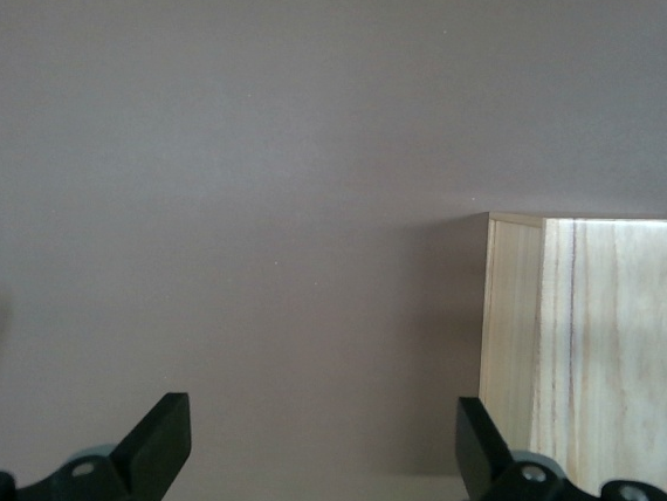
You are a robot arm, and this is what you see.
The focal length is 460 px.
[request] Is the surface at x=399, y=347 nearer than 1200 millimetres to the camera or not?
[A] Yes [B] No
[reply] A
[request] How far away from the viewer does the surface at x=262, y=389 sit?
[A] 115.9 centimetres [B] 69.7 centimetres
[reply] B
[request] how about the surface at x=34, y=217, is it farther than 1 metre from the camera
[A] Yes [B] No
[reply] B
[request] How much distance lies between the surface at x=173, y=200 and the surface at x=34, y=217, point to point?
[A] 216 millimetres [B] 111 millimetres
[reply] A
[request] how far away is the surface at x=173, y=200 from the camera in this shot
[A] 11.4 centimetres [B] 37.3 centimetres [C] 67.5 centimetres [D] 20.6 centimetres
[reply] C
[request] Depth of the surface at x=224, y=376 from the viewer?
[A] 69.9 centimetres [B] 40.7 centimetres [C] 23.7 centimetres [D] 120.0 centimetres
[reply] A
